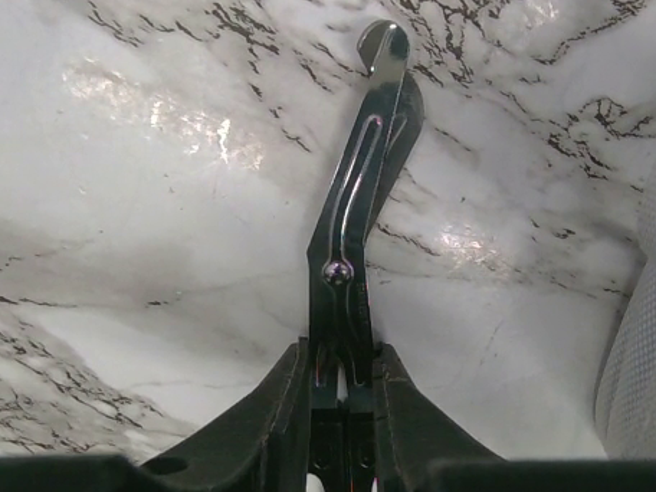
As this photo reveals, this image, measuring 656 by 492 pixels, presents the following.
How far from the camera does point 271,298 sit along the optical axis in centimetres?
14.4

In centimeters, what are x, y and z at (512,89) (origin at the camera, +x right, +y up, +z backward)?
(4.0, 3.4, -12.1)

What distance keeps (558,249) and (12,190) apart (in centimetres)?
13.0

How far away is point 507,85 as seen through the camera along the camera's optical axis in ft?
0.397

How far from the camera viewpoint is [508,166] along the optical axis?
0.419 ft

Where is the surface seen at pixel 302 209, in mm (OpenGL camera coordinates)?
(-6, 8, -134)

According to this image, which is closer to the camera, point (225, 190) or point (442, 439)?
point (442, 439)

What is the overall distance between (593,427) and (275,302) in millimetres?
99

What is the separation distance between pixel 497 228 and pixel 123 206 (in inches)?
3.49

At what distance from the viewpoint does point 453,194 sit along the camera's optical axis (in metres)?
0.131

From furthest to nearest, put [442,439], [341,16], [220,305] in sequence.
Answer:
[220,305]
[341,16]
[442,439]

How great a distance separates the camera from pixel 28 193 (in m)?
0.137

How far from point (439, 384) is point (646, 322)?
0.056 metres

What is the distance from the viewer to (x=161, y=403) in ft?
0.522

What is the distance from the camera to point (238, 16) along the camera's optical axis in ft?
0.391

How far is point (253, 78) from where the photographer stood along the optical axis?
124 millimetres

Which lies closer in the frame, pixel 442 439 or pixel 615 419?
pixel 442 439

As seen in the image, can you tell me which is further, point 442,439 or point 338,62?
point 338,62

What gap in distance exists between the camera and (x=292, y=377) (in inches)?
4.34

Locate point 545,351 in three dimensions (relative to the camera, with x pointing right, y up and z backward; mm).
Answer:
(59, -28, -146)

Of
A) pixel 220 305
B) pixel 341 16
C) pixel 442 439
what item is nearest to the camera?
pixel 442 439

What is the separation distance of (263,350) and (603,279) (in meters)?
0.090
